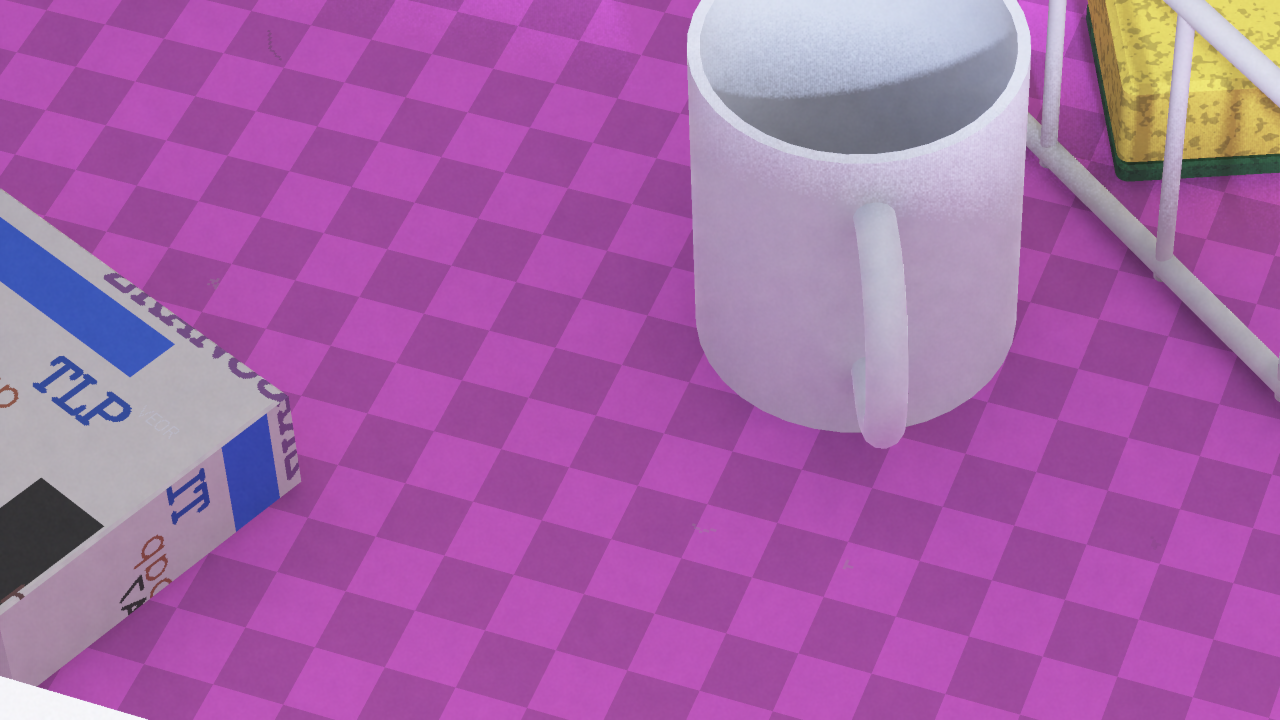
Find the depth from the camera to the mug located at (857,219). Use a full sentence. Relative to the camera, the mug located at (857,219) sits at a depth of 879 mm.
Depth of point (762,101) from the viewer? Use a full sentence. The scene depth at point (762,101) is 953 mm.
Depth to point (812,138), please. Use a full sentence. Measured from the camera, point (812,138) is 971 mm away.
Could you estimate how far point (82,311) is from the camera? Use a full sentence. The distance between the camera and point (82,311) comes out to 930 mm.
